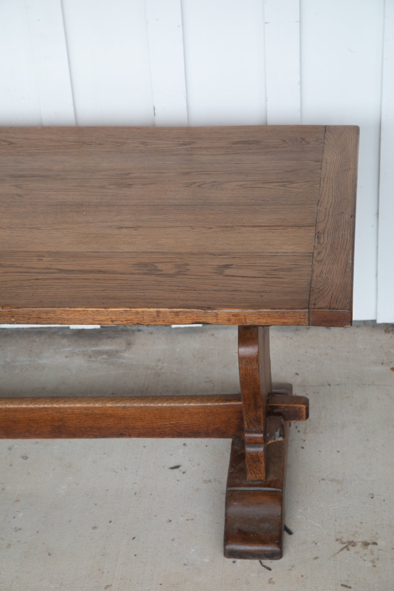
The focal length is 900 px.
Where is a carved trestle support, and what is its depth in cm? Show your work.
Position in the image: (258, 456)
Opposite edges: (254, 558), (261, 326)
Apparent size = sqrt((261 - 254)**2 + (558 - 326)**2) = 232 px
Real size ~ 50.1 cm
Distance = focal length * real size / apparent size = 900 * 50.1 / 232 = 194.4 cm
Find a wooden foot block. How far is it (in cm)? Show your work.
Position in the image: (256, 503)
Opposite edges: (249, 558), (269, 416)
Apparent size = sqrt((269 - 249)**2 + (558 - 416)**2) = 143 px
Real size ~ 30.9 cm
Distance = focal length * real size / apparent size = 900 * 30.9 / 143 = 194.5 cm
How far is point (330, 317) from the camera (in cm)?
155.3
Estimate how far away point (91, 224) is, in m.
1.86
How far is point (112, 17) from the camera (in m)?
2.34
